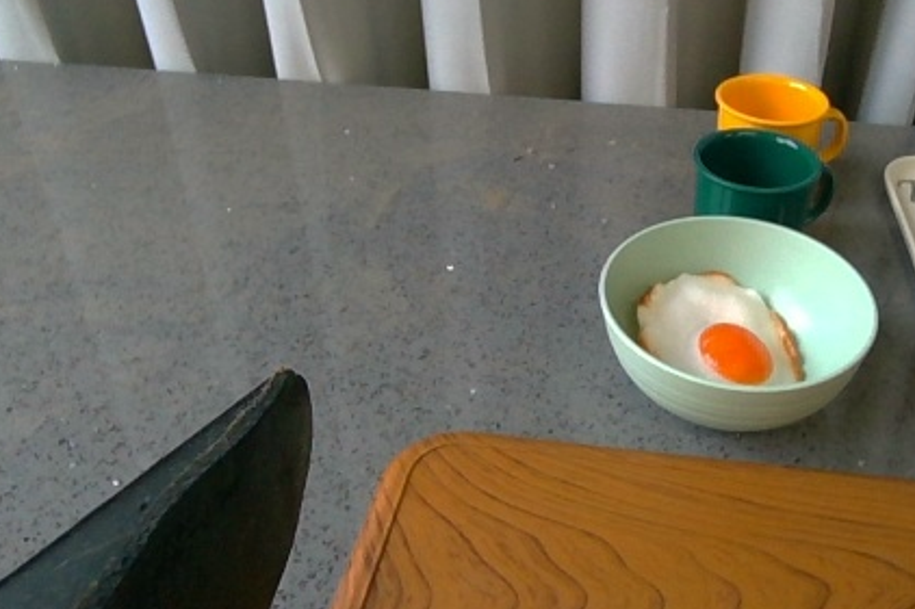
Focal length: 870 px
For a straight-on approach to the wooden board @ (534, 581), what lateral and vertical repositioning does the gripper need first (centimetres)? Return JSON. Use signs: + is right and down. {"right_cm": -2.3, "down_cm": 21.4}
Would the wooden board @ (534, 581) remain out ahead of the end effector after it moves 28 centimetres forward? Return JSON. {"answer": false}
